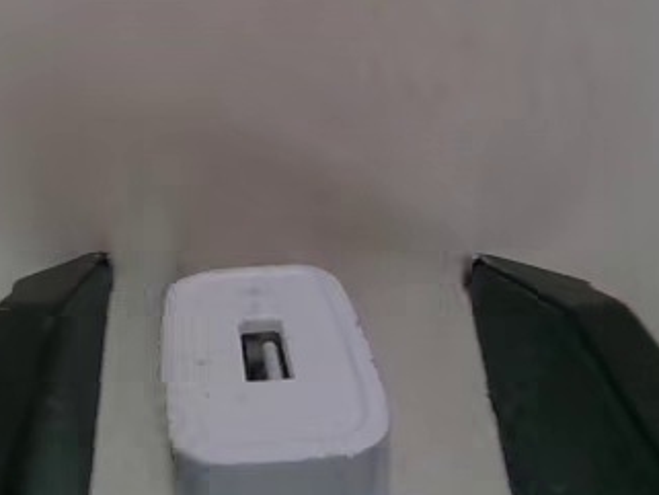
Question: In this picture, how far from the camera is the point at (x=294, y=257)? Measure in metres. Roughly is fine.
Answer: 0.11

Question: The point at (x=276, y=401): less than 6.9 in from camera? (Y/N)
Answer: Y

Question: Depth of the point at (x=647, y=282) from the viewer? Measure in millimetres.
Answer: 116

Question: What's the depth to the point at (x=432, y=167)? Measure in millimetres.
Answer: 103

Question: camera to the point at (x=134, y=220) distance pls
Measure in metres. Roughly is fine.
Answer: 0.10

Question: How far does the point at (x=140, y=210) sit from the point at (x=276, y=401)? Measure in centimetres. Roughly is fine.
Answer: 3

